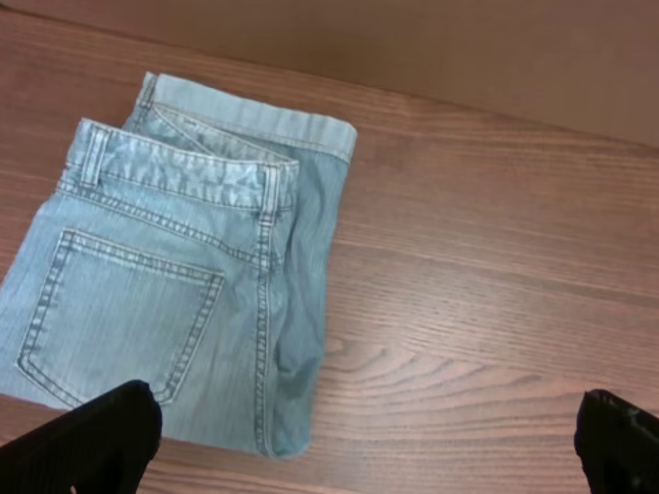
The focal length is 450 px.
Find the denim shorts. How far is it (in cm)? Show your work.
Location: (164, 288)
Edges: (33, 221), (325, 296)
Size in pixels = √((325 − 33)² + (296 − 221)²) = 301 px
Actual size ≈ 24.1 cm
Depth = focal length × actual size ÷ size in pixels = 450 × 24.1 ÷ 301 = 36.0 cm
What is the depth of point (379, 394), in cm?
39.5
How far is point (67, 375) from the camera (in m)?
0.332
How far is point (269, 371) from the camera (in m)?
0.356
